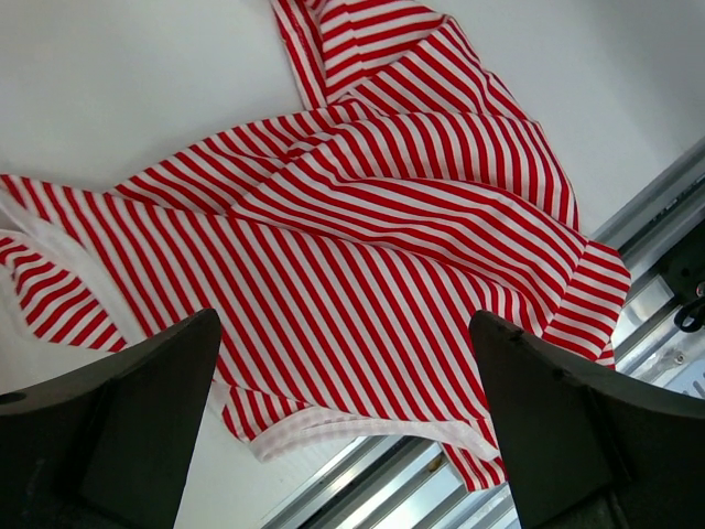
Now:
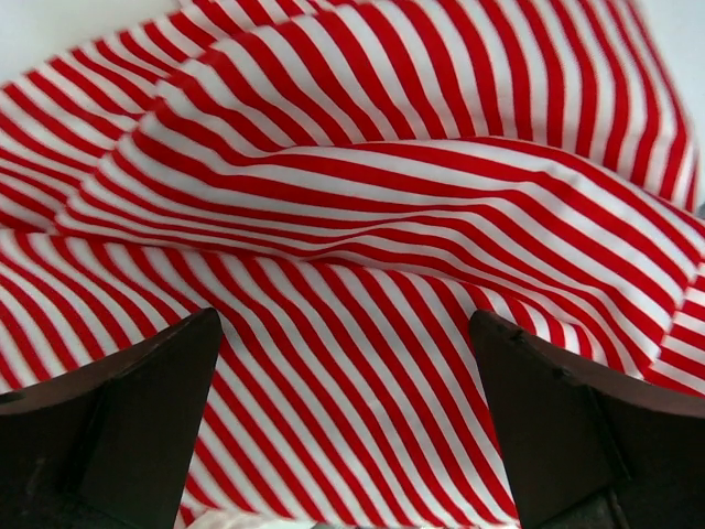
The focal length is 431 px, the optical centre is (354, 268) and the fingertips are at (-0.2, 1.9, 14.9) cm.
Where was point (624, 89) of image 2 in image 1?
[533, 163]
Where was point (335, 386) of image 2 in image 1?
[380, 321]
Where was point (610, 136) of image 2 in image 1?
[530, 186]
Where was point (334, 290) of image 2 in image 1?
[383, 263]
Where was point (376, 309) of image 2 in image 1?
[406, 275]
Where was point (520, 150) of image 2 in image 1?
[484, 187]
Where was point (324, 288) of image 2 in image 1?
[378, 262]
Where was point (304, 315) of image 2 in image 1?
[364, 277]
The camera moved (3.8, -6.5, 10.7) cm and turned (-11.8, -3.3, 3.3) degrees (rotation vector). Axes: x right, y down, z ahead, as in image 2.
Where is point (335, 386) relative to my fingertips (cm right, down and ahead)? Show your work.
Same point in image 1: (380, 321)
Lens distortion: small
With the camera's turn undone = (380, 321) rotated by (11.8, 3.3, -3.3) degrees = (405, 230)
Disparity in y = 230 - 386 = -156 px
Pixels from centre = 230 - 268 = -38 px
Depth = (focal length · move down - pixels from centre · move ahead) / disparity = (431 · (-6.5) - (-38) · 10.7) / (-156) = (-2801.5 - (-406.6)) / (-156) = -2394.9 / (-156) = 15.4 cm
Right of the camera = (x - centre x) · depth / focal length = (335 - 354) · 15.4 / 431 = -0.7 cm
Down from the camera = (y - centre y) · depth / focal length = (386 - 268) · 15.4 / 431 = 4.2 cm
From the fingertips = (right, down, depth) - fingertips = (-0.7, 4.2, 15.4) - (-0.2, 1.9, 14.9) = (-0.5, 2.3, 0.5) cm
If I closed now, would that point be between the fingertips? maybe
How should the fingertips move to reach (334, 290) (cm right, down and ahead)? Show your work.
Same point in image 1: (383, 263)
Lens distortion: small
With the camera's turn undone = (383, 263) rotated by (11.8, 3.3, -3.3) degrees = (406, 170)
Disparity in y = 170 - 290 = -120 px
Pixels from centre = 170 - 268 = -98 px
Depth = (focal length · move down - pixels from centre · move ahead) / disparity = (431 · (-6.5) - (-98) · 10.7) / (-120) = (-2801.5 - (-1048.6)) / (-120) = -1752.9 / (-120) = 14.6 cm
Right of the camera = (x - centre x) · depth / focal length = (334 - 354) · 14.6 / 431 = -0.7 cm
Down from the camera = (y - centre y) · depth / focal length = (290 - 268) · 14.6 / 431 = 0.7 cm
From the fingertips = (right, down, depth) - fingertips = (-0.7, 0.7, 14.6) - (-0.2, 1.9, 14.9) = (-0.5, -1.2, -0.3) cm
If I closed now, would that point be between the fingertips? maybe
